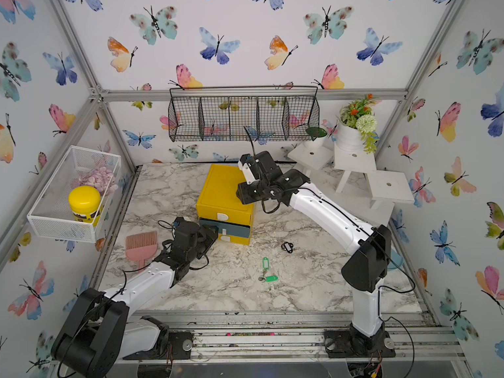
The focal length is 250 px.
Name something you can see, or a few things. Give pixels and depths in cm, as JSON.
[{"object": "green tag key bunch", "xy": [266, 261], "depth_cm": 92.8}, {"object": "black key ring bunch", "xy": [287, 246], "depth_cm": 96.3}, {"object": "teal paddle board", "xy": [397, 260], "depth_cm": 93.2}, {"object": "small white pot green plant", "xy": [316, 135], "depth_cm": 104.1}, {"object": "yellow lidded jar", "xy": [84, 201], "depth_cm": 64.6}, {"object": "white pot with flowers", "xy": [357, 130], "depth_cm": 86.4}]
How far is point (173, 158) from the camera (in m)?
1.253
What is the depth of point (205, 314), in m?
0.839
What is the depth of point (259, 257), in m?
0.940
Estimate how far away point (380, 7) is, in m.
0.766
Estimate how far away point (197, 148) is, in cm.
121.4
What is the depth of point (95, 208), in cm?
64.8
